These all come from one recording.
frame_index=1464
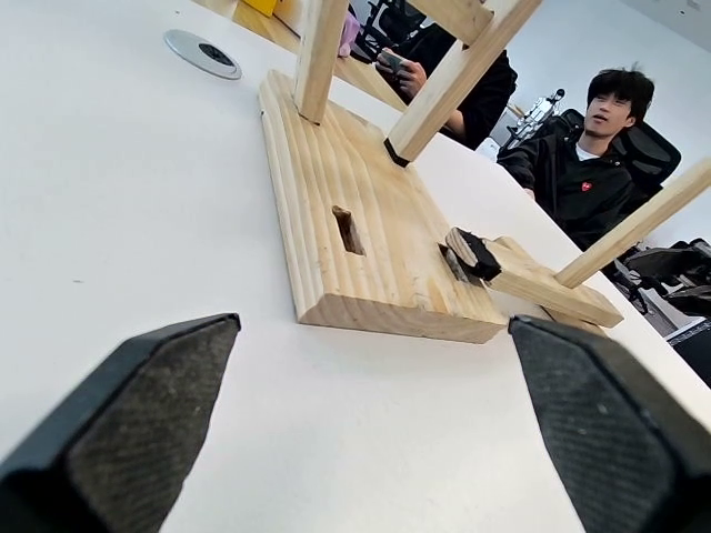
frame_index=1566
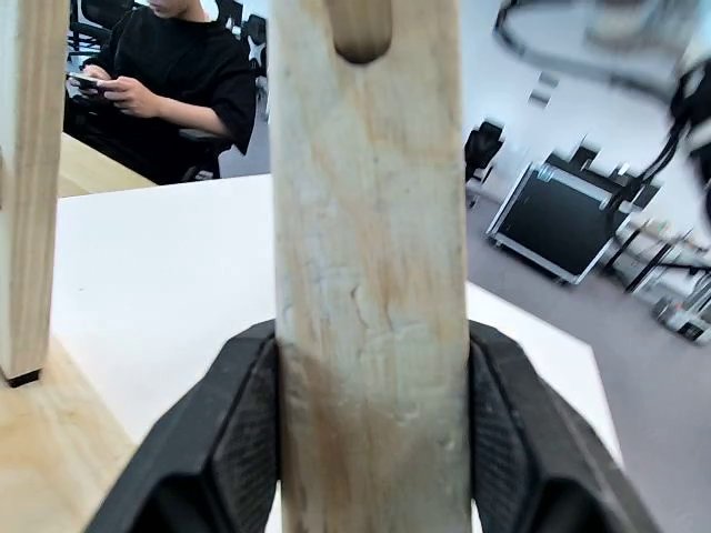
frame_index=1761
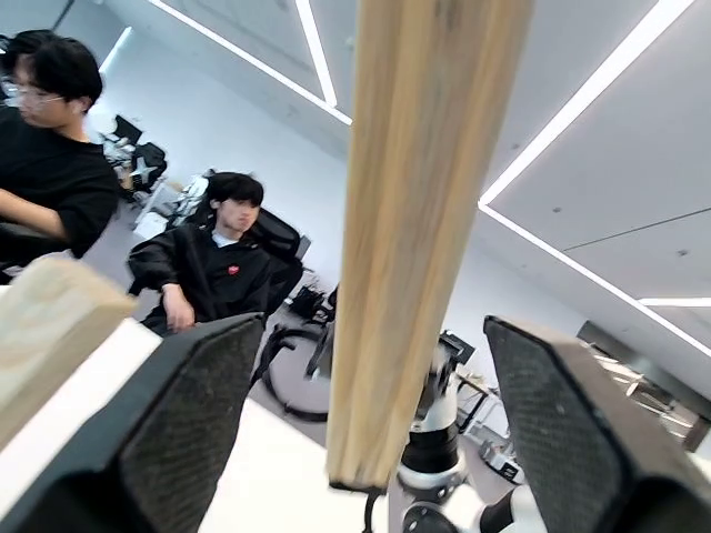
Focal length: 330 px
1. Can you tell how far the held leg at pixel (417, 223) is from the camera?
9.0 centimetres
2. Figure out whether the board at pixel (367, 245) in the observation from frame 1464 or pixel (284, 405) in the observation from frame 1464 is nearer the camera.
pixel (284, 405) in the observation from frame 1464
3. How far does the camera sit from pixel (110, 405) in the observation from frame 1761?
5.6 centimetres
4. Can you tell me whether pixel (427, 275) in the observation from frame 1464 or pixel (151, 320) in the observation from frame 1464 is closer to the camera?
pixel (151, 320) in the observation from frame 1464
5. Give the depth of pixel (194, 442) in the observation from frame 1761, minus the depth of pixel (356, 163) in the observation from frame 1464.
-19.6 centimetres
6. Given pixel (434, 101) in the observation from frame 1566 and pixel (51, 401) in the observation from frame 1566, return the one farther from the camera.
pixel (51, 401) in the observation from frame 1566
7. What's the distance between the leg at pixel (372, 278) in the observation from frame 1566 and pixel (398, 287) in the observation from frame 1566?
0.6 centimetres
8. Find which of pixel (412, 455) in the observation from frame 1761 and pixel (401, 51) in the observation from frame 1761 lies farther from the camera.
pixel (412, 455) in the observation from frame 1761
